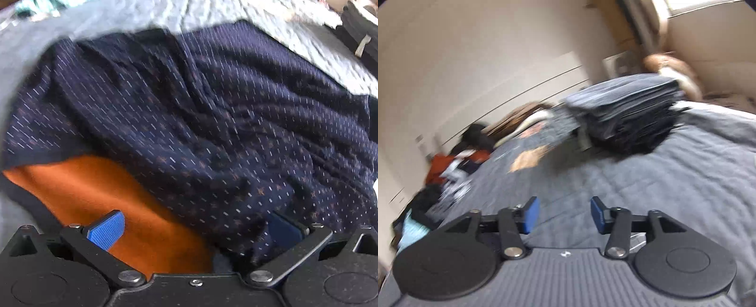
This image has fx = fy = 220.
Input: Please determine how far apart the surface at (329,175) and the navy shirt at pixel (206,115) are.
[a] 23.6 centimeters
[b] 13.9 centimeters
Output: b
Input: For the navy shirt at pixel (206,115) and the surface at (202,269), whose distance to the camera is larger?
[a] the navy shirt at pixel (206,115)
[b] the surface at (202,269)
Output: a
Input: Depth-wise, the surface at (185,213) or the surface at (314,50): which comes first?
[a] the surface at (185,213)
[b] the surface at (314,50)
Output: a
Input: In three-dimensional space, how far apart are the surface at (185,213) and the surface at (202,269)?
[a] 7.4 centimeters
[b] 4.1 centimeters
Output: b
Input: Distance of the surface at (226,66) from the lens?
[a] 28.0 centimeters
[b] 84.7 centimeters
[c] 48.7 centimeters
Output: a
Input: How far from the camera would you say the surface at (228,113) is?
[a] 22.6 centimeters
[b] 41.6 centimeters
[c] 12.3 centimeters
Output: a
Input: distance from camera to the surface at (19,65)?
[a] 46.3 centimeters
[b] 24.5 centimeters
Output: b
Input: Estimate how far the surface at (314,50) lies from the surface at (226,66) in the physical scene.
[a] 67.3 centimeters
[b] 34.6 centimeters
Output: b
